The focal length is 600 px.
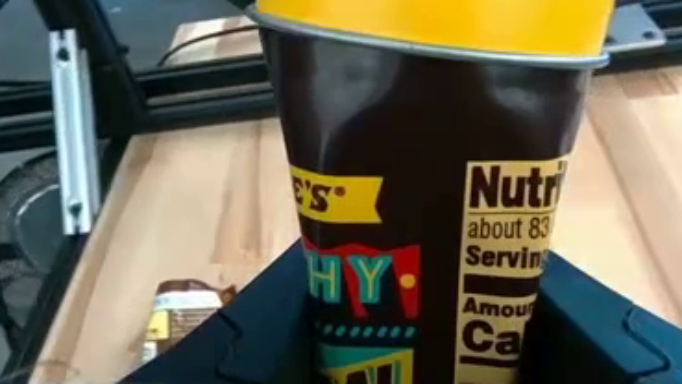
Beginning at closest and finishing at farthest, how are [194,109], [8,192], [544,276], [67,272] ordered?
[544,276] → [67,272] → [194,109] → [8,192]

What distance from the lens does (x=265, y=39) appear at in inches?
2.77

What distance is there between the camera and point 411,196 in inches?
2.71

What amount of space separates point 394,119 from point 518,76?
0.045 ft

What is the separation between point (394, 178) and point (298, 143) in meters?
0.012

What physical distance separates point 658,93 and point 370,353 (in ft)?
1.474

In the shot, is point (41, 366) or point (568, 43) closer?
point (568, 43)

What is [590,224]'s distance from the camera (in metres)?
0.372

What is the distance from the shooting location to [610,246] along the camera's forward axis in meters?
0.358

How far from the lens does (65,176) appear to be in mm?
451

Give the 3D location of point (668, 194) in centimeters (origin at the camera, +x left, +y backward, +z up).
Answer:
(-21.0, -37.7, -0.2)

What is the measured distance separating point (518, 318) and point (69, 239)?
0.430 metres

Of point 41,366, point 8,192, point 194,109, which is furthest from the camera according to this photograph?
point 8,192

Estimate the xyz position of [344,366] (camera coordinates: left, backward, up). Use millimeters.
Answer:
(-1, -80, -23)

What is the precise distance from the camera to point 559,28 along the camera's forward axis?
0.060 meters

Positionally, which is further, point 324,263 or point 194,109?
point 194,109

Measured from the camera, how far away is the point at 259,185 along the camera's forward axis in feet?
1.487

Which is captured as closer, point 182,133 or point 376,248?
point 376,248

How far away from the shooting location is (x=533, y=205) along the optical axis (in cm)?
7.0

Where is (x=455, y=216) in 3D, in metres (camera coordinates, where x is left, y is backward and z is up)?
(-0.013, -0.070, -0.003)

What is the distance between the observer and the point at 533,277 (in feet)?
0.242

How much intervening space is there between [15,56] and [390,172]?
2920 millimetres

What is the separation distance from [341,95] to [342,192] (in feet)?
0.038
